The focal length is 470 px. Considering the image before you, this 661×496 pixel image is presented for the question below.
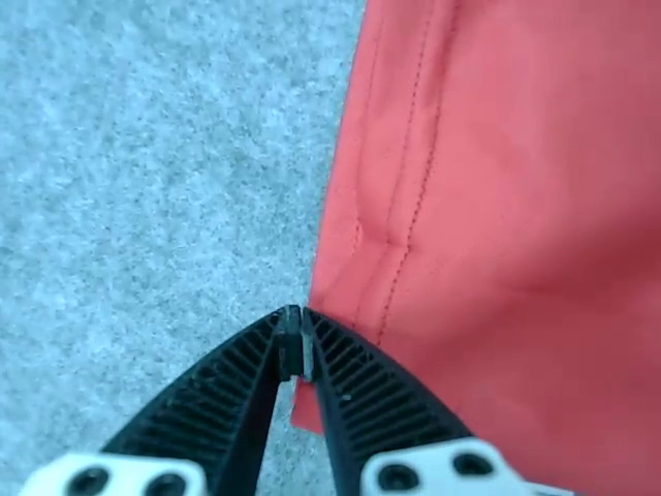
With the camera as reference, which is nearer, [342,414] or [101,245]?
[342,414]

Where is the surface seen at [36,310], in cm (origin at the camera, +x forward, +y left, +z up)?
(15.3, 9.1, -2.2)

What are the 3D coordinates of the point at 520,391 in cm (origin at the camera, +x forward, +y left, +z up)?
(13.5, -5.8, -4.2)

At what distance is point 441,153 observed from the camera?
13.1 cm

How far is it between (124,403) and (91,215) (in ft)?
0.199

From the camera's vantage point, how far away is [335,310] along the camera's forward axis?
0.137 m

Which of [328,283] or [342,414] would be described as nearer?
[342,414]

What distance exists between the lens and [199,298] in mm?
144

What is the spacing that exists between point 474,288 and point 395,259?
2.3cm

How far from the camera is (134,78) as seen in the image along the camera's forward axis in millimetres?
141

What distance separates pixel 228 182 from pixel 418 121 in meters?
0.058

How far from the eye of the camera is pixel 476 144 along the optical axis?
5.14 inches

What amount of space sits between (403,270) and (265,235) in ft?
0.137

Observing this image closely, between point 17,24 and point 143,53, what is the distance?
44 millimetres

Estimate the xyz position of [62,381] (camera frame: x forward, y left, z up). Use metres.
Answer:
(0.153, 0.083, -0.045)

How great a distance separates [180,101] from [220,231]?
40 millimetres

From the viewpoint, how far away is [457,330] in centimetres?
13.3

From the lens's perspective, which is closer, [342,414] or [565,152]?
[342,414]

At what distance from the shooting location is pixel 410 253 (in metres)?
0.132

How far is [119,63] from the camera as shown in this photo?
0.463ft

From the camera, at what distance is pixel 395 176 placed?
13.1cm
